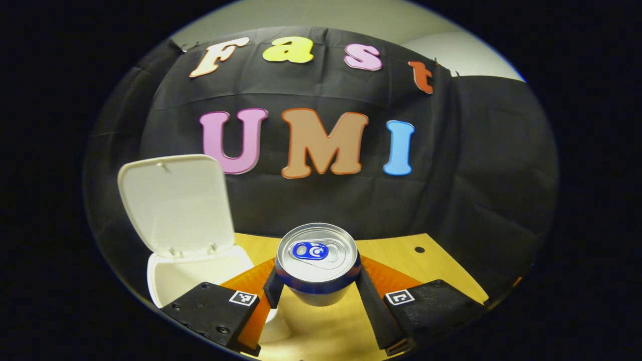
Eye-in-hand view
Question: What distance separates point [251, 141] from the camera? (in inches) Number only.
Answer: 21.4

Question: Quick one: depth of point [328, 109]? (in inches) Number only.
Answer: 21.5

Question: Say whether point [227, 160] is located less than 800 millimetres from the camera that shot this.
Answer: yes

